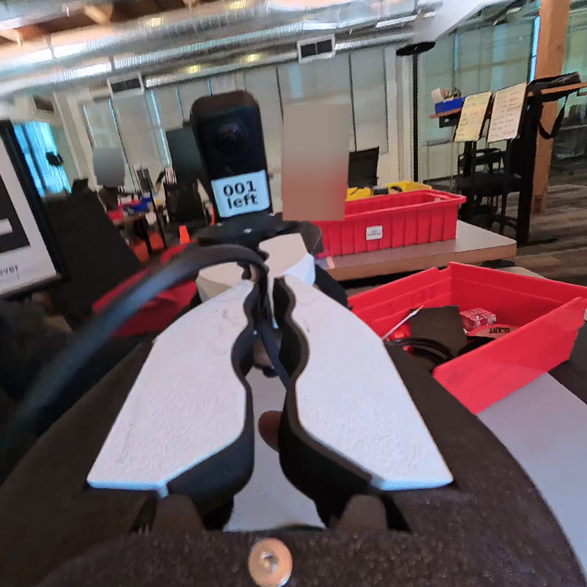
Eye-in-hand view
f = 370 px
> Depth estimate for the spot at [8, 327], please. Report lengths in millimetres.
383 millimetres
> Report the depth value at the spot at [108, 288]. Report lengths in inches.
43.2 inches
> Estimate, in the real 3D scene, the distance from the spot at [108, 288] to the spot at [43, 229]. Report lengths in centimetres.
42.0 centimetres
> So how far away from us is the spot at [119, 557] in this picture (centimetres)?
4.7 centimetres
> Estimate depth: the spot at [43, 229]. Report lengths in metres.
0.702 metres
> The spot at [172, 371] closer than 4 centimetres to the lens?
No
